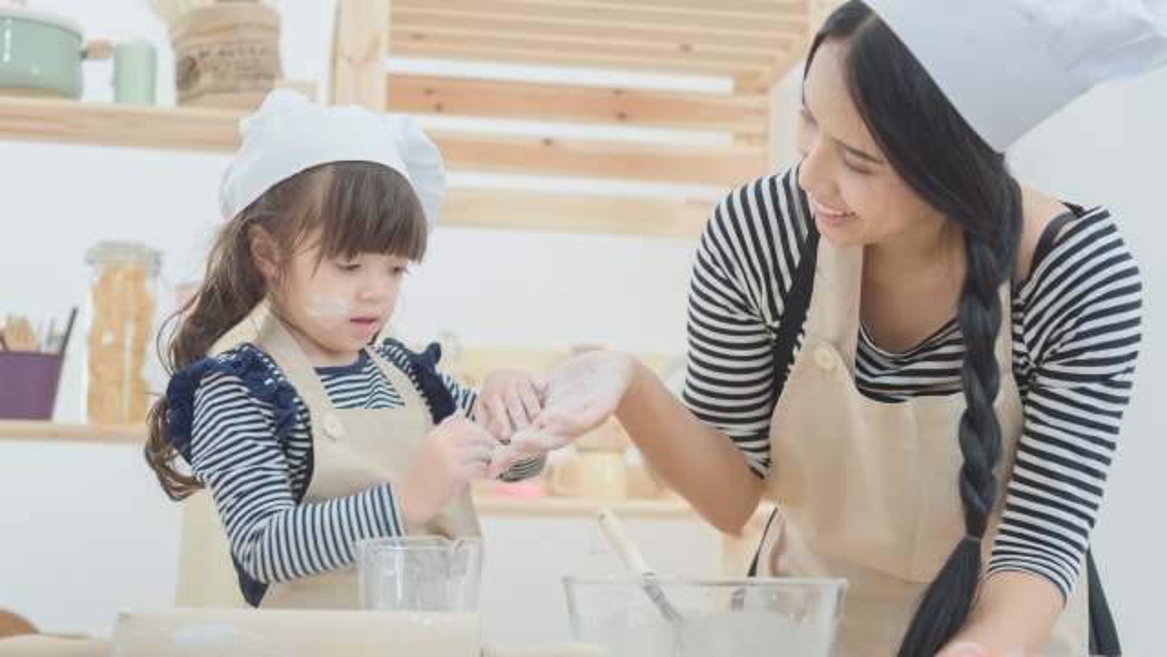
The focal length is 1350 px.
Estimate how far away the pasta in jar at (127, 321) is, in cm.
198.5
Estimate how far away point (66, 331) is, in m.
1.968
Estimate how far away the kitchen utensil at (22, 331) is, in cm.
193.8
